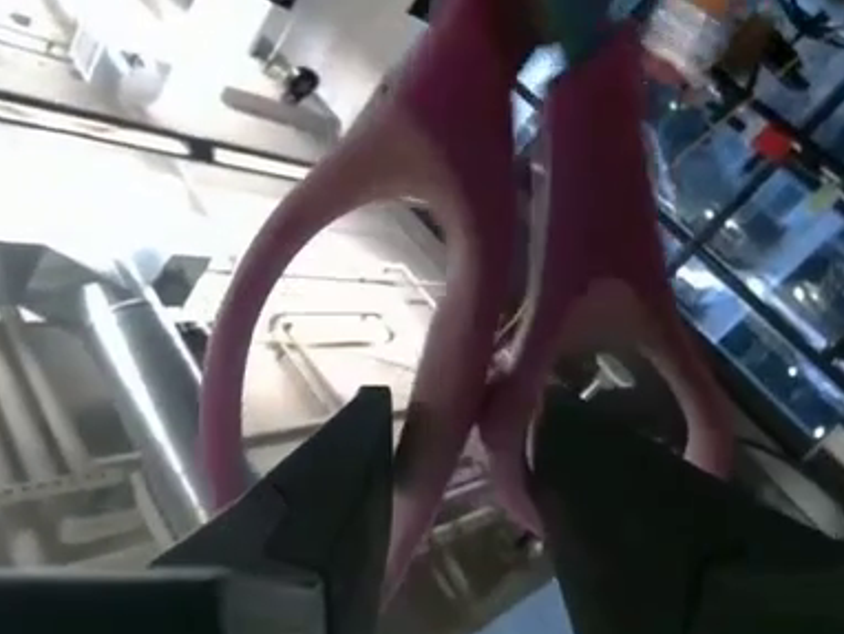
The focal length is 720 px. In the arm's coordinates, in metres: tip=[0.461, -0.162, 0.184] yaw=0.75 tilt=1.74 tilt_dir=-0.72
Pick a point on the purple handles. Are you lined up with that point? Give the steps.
Purple handles: pixel (491, 427)
Spot straight below the gripper: (486, 418)
Offset right in the picture ≈ 0.001 m
Offset up in the picture ≈ 0.001 m
Picture right, in the arm's axes = (cos(yaw), sin(yaw)) = (cos(0.75), sin(0.75)) = (0.732, 0.682)
Picture up, in the arm's axes = (-sin(yaw), cos(yaw)) = (-0.682, 0.732)
Move = offset right * picture right + offset up * picture up = 0.001 * (0.732, 0.682) + 0.001 * (-0.682, 0.732) = (0.000, 0.001) m
New position = tip + move = (0.461, -0.162) + (0.000, 0.001) = (0.461, -0.161) m
Distance to move = sqrt(0.000^2 + 0.001^2) = 0.001 m
Lined up (within 0.02 m)? 0.001 < 0.02, so yes
